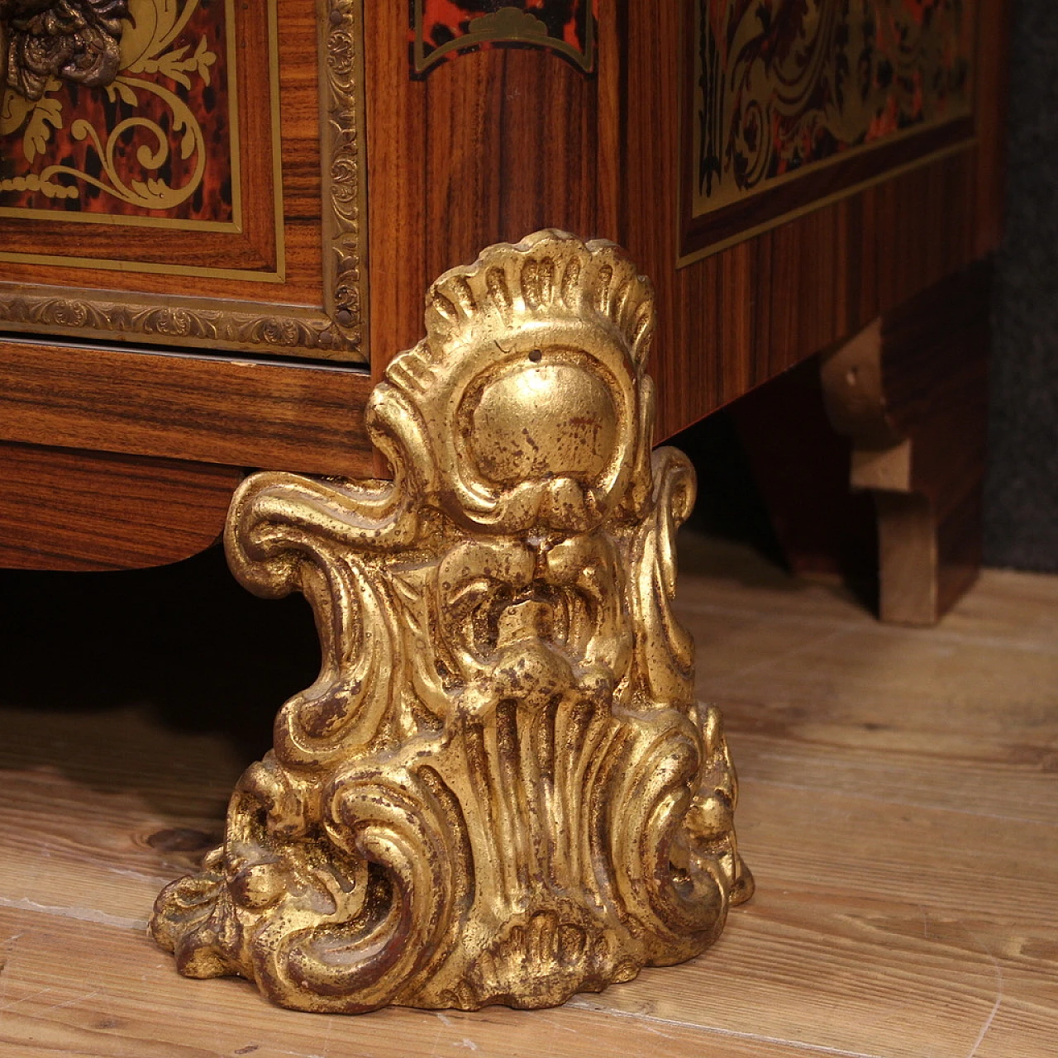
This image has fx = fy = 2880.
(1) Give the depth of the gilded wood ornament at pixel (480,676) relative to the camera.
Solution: 1.062 m.
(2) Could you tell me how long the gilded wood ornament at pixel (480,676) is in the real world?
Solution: 0.290 m.
